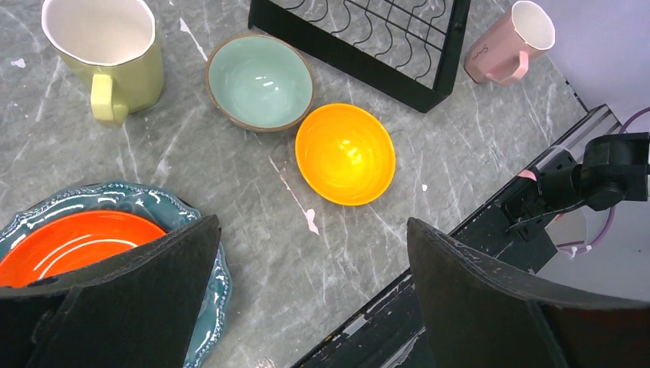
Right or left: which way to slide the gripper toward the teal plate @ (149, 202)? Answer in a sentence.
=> Horizontally, the teal plate @ (149, 202) is offset from the gripper to the left.
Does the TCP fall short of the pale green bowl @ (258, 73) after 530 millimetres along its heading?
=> No
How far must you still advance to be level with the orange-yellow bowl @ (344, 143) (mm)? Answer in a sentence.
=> Depth-wise, along the approach, the orange-yellow bowl @ (344, 143) lies in front of the fingers by 228 millimetres.
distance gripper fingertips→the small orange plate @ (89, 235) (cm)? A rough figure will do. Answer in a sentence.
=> The small orange plate @ (89, 235) is located 26 centimetres from the end effector's fingertips.
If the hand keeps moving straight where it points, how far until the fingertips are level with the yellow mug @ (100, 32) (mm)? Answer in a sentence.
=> Measured along the approach axis, the fingertips are short of the yellow mug @ (100, 32) by 212 millimetres.
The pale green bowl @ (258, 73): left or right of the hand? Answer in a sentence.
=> With the gripper as reference, the pale green bowl @ (258, 73) sits to the left.
